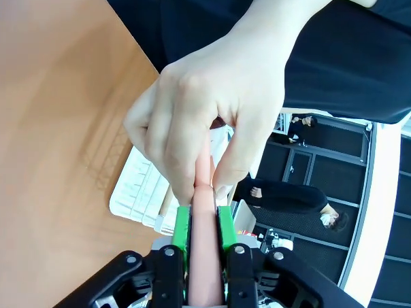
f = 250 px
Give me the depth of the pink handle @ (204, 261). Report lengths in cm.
Somewhere near 11.4 cm.

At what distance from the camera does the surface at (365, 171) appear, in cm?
Approximately 430.8 cm.

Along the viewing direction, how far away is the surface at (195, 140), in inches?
Maybe 7.1 in.

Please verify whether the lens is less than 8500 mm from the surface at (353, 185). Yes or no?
yes

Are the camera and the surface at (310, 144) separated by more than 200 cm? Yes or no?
yes

